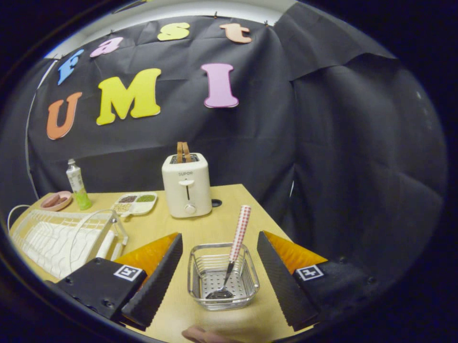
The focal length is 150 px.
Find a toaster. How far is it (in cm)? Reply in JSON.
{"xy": [185, 175], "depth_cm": 37.8}
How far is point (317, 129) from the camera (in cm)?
59.9
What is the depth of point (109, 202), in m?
0.49
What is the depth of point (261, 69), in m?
0.66
